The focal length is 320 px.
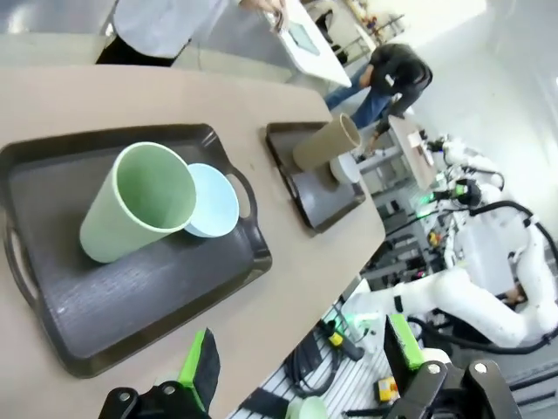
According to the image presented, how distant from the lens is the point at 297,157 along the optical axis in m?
0.773

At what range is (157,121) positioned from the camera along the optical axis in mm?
500

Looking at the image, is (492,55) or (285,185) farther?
(492,55)

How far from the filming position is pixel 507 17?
8.413 ft

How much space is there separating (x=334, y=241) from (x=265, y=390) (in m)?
0.405

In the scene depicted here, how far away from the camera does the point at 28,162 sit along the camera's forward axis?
306 mm

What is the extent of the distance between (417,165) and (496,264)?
1.038 meters

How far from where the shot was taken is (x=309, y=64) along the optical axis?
120.3 centimetres

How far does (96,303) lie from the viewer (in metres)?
0.325

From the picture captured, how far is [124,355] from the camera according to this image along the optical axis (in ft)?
1.009

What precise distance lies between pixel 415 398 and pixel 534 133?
174.66 inches

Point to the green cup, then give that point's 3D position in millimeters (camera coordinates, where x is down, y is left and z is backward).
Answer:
(140, 201), at (-15, 159, -342)

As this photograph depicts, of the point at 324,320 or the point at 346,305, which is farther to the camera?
the point at 346,305

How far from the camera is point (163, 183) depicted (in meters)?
0.317

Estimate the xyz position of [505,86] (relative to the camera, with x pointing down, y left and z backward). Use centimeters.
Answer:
(-158.9, -282.7, -301.6)

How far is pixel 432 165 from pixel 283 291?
2745 millimetres

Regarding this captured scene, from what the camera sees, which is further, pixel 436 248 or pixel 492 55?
pixel 492 55

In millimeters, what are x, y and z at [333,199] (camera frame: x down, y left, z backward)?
(-41, -151, -869)
